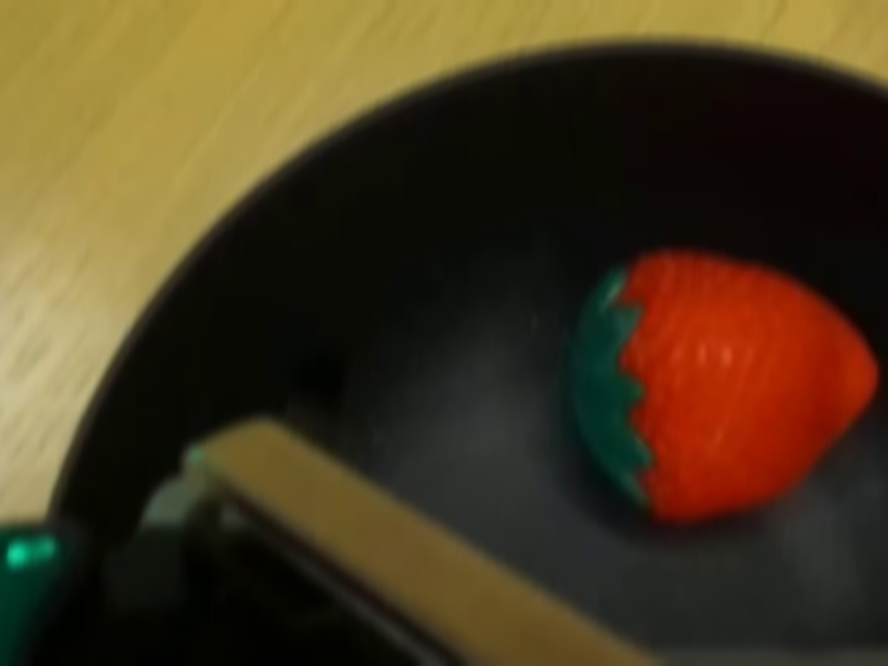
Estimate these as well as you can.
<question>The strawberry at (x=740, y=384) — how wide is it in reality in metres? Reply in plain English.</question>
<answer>Around 0.05 m across.</answer>
